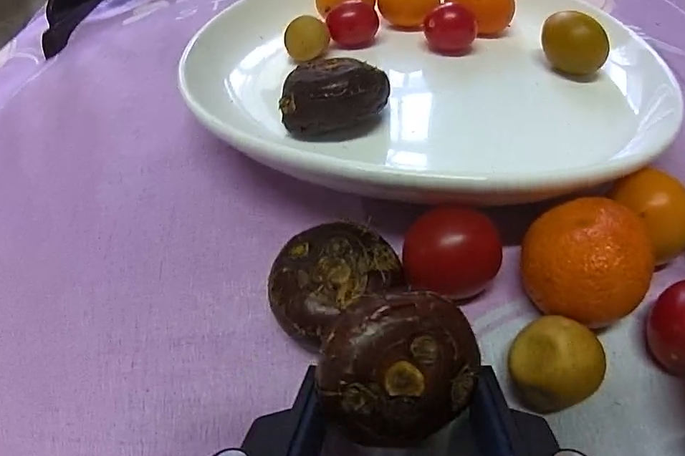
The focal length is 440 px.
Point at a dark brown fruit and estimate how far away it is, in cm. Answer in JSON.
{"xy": [398, 366], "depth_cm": 9.8}
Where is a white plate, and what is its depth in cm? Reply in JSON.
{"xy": [486, 124], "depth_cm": 19.1}
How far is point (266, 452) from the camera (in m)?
0.084
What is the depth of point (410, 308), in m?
0.104
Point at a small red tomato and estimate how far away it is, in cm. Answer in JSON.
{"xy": [454, 250], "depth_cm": 12.9}
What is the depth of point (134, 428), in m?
0.114
